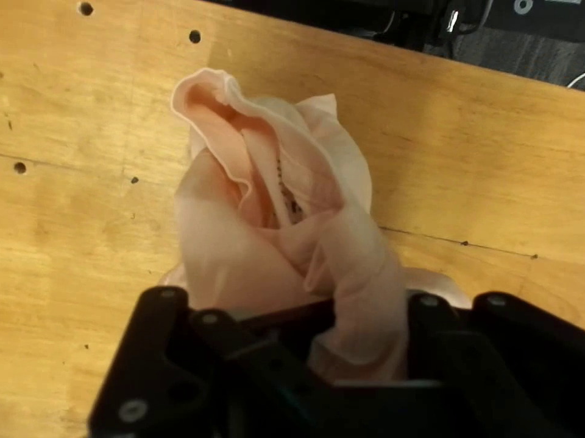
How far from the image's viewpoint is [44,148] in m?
0.345

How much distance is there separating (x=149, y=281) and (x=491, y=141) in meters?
0.313

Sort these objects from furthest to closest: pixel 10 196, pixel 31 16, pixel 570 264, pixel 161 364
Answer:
pixel 570 264, pixel 10 196, pixel 31 16, pixel 161 364

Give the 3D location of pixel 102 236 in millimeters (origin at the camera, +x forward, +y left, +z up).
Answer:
(369, 162, -15)

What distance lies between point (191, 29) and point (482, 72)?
0.230 metres

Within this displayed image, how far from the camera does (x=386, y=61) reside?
1.166ft

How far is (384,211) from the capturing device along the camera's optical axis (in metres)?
0.390

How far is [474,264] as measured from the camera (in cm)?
41.4

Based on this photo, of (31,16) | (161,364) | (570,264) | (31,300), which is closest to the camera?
(161,364)

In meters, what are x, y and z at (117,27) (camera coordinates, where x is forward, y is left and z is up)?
(0.328, 0.131, 0.143)

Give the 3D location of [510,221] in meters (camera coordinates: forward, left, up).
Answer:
(0.406, -0.191, -0.002)

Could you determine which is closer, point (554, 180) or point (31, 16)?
point (31, 16)

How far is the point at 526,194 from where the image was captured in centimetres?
40.1

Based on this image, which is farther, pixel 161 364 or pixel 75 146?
pixel 75 146

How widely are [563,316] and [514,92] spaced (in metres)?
0.220

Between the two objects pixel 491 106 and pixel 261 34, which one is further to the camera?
pixel 491 106

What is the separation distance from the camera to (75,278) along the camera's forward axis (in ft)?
1.236

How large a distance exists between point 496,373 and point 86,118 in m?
0.343

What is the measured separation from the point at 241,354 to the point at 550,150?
1.263 ft

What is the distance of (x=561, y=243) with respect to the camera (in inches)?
16.47

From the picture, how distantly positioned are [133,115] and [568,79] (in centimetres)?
129.4

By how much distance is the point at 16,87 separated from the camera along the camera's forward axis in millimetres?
330

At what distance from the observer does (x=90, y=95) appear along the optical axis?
0.339 metres
